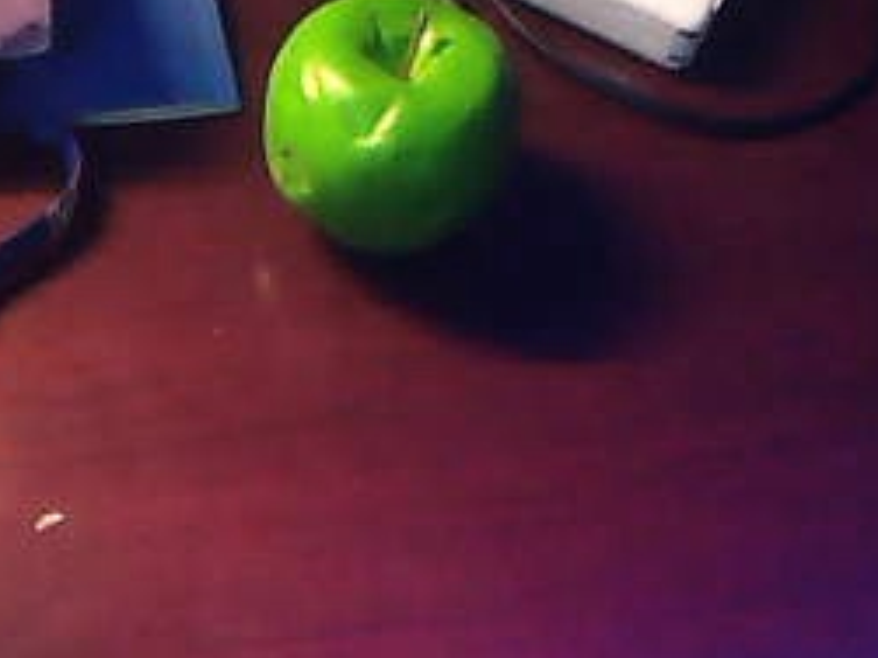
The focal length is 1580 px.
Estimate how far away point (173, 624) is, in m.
0.45
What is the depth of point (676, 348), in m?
0.52
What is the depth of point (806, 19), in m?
0.60
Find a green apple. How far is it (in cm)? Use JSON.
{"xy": [390, 131], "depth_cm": 46.6}
